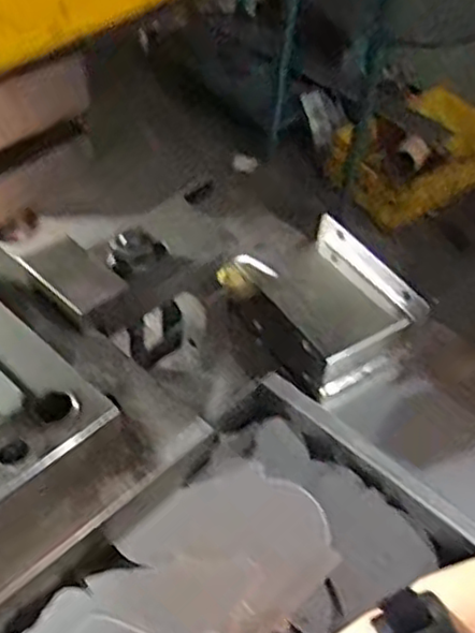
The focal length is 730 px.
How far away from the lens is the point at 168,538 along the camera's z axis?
1.707ft

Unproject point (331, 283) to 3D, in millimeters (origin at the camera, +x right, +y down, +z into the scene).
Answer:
(106, -32, 846)

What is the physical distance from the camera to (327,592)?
20.96 inches

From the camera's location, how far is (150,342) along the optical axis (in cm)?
79.1

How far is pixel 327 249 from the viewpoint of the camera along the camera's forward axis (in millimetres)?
859

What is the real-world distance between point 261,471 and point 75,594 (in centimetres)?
16.8

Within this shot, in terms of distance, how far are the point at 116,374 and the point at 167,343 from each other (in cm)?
23.5

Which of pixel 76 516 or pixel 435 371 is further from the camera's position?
pixel 435 371

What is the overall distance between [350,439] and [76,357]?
24.7 cm

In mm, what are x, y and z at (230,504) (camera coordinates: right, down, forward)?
(-5, 146, 543)

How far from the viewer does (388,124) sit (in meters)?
2.601

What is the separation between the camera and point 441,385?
2.537 ft

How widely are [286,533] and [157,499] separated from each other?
0.102 metres

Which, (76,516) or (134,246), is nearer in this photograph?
(76,516)

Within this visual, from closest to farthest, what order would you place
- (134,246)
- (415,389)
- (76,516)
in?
(76,516)
(134,246)
(415,389)

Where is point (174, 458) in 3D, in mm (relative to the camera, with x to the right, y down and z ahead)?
(-45, 105, 517)

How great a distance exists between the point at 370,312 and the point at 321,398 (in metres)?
0.126

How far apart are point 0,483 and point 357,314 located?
487 mm

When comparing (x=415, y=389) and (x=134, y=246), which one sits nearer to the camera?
(x=134, y=246)

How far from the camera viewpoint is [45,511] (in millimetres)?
458

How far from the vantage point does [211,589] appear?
50.8 cm

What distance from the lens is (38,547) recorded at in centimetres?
46.1

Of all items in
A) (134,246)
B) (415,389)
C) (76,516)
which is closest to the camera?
(76,516)
